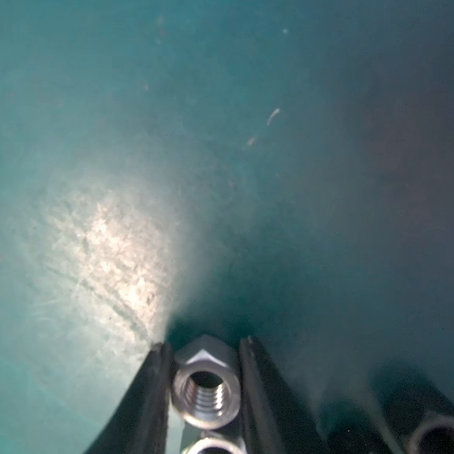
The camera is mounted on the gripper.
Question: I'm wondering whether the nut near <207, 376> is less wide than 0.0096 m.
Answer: no

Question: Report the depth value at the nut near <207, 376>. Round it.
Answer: roughly 0.09 m

